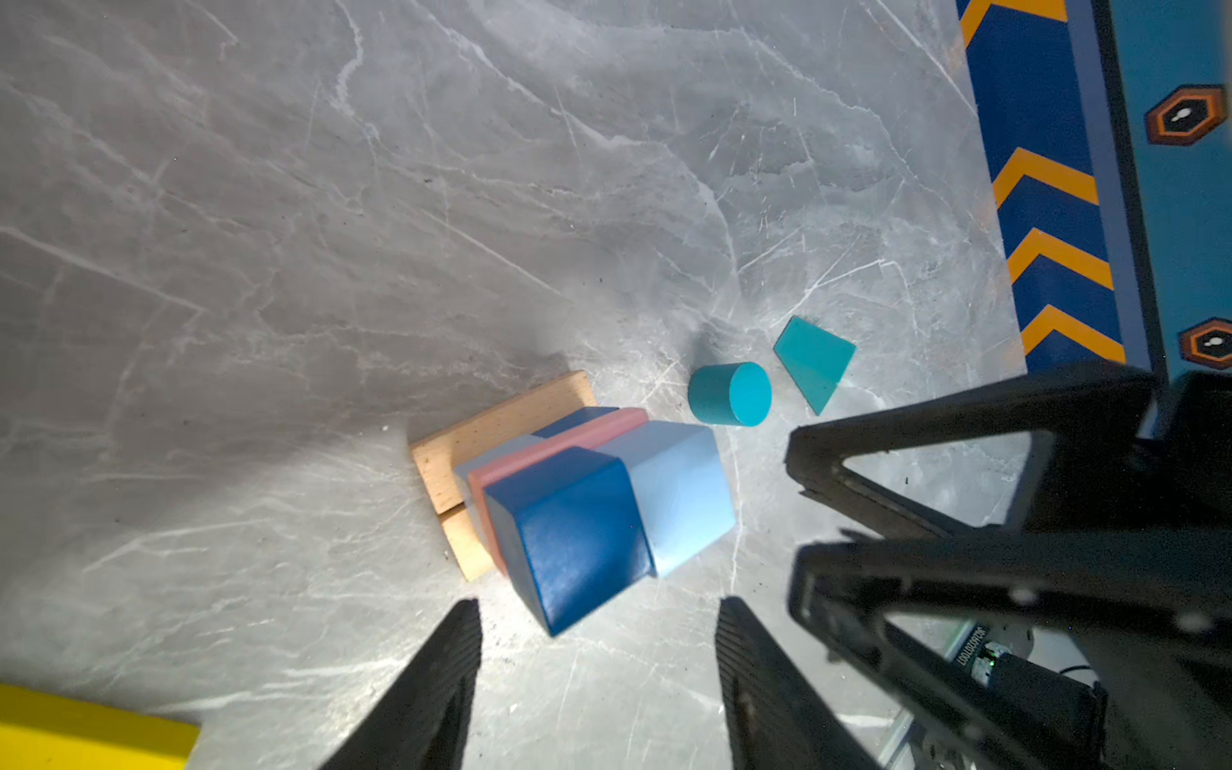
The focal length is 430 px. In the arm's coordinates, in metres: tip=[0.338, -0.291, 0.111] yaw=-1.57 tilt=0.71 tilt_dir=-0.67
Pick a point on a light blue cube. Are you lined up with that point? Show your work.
Light blue cube: pixel (669, 453)
Spot straight below the gripper: (582, 613)
Offset right in the image ~ 0.025 m
Offset up in the image ~ 0.033 m
Image right, in the arm's axes = (cos(yaw), sin(yaw)) = (cos(-1.57), sin(-1.57)) = (0.001, -1.000)
Image up, in the arm's axes = (-sin(yaw), cos(yaw)) = (1.000, 0.001)
Move = offset right * image right + offset up * image up = 0.025 * (0.001, -1.000) + 0.033 * (1.000, 0.001) = (0.033, -0.025) m
Goal = tip + move = (0.338, -0.291) + (0.033, -0.025) = (0.371, -0.316) m
Length of the move = sqrt(0.033**2 + (-0.025)**2) = 0.041 m
Lined up (within 0.02 m)? 0.041 >= 0.02, so no
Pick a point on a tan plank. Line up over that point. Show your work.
Tan plank: pixel (472, 557)
Spot straight below the gripper: (582, 613)
Offset right in the image ~ -0.008 m
Offset up in the image ~ -0.008 m, ignoring height (the point only appears above the landing spot because of the viewpoint)
Image right, in the arm's axes = (cos(yaw), sin(yaw)) = (cos(-1.57), sin(-1.57)) = (0.001, -1.000)
Image up, in the arm's axes = (-sin(yaw), cos(yaw)) = (1.000, 0.001)
Move = offset right * image right + offset up * image up = -0.008 * (0.001, -1.000) + (-0.008) * (1.000, 0.001) = (-0.008, 0.008) m
Goal = tip + move = (0.338, -0.291) + (-0.008, 0.008) = (0.330, -0.283) m
Length of the move = sqrt((-0.008)**2 + 0.008**2) = 0.011 m
Lined up before moving (within 0.02 m)? 0.011 < 0.02, so yes
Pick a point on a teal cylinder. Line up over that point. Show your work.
Teal cylinder: pixel (729, 389)
Spot straight below the gripper: (582, 613)
Offset right in the image ~ 0.108 m
Offset up in the image ~ 0.053 m
Image right, in the arm's axes = (cos(yaw), sin(yaw)) = (cos(-1.57), sin(-1.57)) = (0.001, -1.000)
Image up, in the arm's axes = (-sin(yaw), cos(yaw)) = (1.000, 0.001)
Move = offset right * image right + offset up * image up = 0.108 * (0.001, -1.000) + 0.053 * (1.000, 0.001) = (0.053, -0.108) m
Goal = tip + move = (0.338, -0.291) + (0.053, -0.108) = (0.391, -0.399) m
Length of the move = sqrt(0.053**2 + (-0.108)**2) = 0.120 m
Lined up before moving (within 0.02 m)? 0.120 >= 0.02, so no
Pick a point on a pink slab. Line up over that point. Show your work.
Pink slab: pixel (609, 426)
Spot straight below the gripper: (582, 613)
Offset right in the image ~ 0.024 m
Offset up in the image ~ 0.039 m
Image right, in the arm's axes = (cos(yaw), sin(yaw)) = (cos(-1.57), sin(-1.57)) = (0.001, -1.000)
Image up, in the arm's axes = (-sin(yaw), cos(yaw)) = (1.000, 0.001)
Move = offset right * image right + offset up * image up = 0.024 * (0.001, -1.000) + 0.039 * (1.000, 0.001) = (0.039, -0.024) m
Goal = tip + move = (0.338, -0.291) + (0.039, -0.024) = (0.377, -0.315) m
Length of the move = sqrt(0.039**2 + (-0.024)**2) = 0.046 m
Lined up before moving (within 0.02 m)? 0.046 >= 0.02, so no
